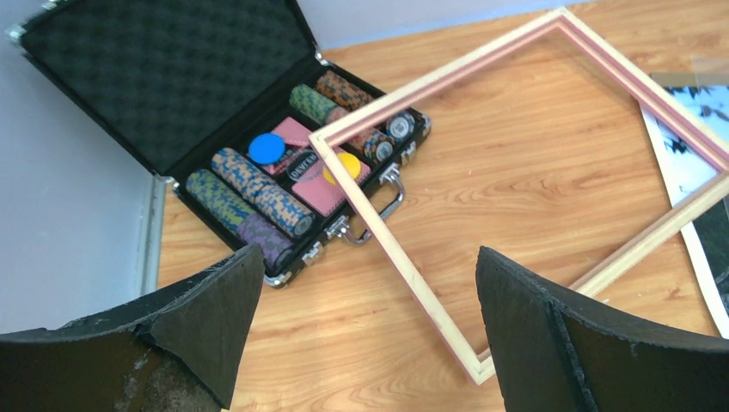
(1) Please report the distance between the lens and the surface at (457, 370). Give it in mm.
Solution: 393 mm.
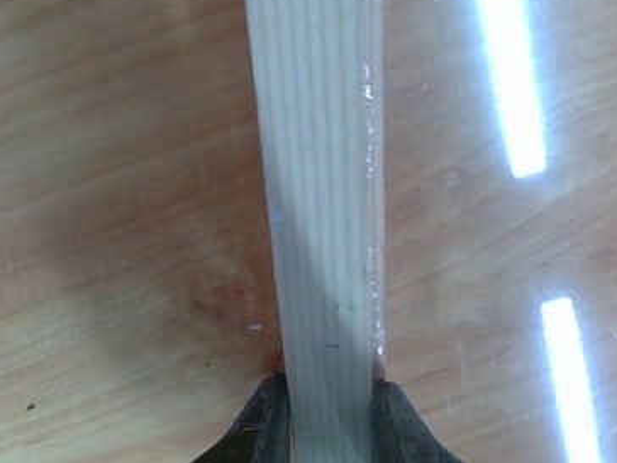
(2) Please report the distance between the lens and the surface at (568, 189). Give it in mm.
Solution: 138 mm.
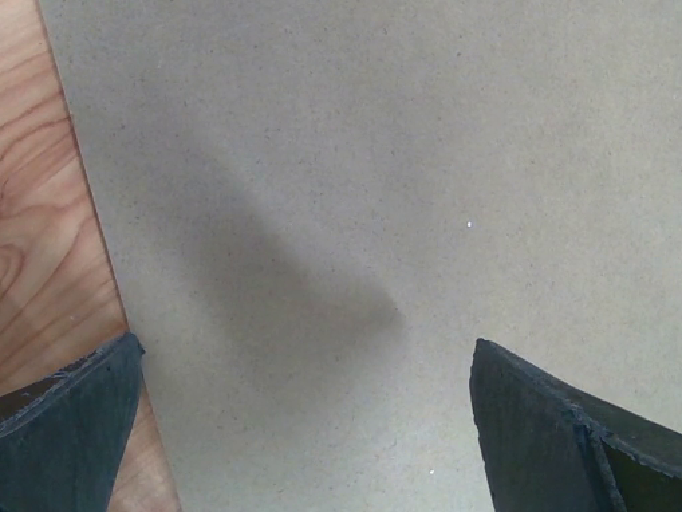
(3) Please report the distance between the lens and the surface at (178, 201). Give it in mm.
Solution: 144 mm.
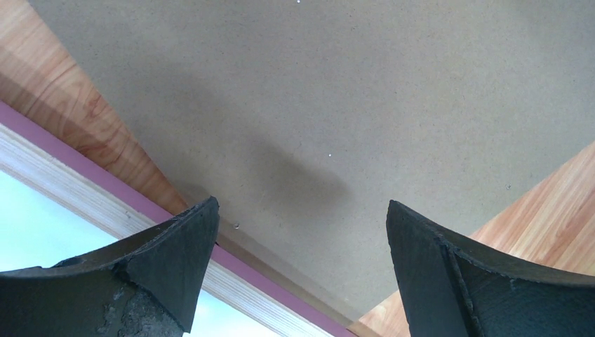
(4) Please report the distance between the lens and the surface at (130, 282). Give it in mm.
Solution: 74 mm.
